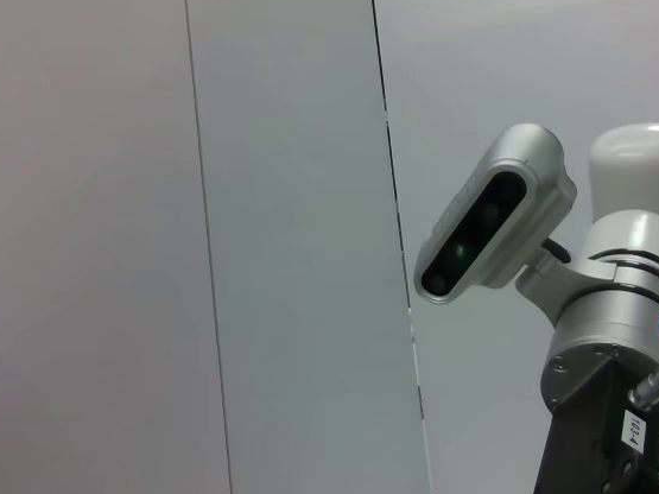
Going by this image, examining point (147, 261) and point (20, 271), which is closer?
point (20, 271)

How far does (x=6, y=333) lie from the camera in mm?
501

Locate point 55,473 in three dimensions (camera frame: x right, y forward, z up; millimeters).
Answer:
(-197, 520, -163)

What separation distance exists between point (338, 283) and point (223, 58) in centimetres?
29.1

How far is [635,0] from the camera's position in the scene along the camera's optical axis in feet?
2.812

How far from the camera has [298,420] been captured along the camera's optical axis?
0.765 m

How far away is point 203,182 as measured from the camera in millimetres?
690

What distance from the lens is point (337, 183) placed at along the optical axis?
2.908ft

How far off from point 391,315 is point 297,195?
9.29 inches

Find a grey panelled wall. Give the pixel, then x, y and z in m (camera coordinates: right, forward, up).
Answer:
(184, 252), at (-0.132, 0.655, -0.005)

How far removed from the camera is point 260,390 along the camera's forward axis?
720 mm

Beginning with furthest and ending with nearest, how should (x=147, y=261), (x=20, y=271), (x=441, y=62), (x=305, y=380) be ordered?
(x=441, y=62)
(x=305, y=380)
(x=147, y=261)
(x=20, y=271)

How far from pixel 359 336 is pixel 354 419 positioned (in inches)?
3.92

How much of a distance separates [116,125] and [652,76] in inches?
23.96

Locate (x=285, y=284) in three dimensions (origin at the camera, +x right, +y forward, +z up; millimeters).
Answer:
(-47, 775, -40)

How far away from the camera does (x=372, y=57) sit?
999 millimetres

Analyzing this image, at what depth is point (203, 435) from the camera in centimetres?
64.8

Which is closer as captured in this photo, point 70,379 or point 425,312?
point 70,379
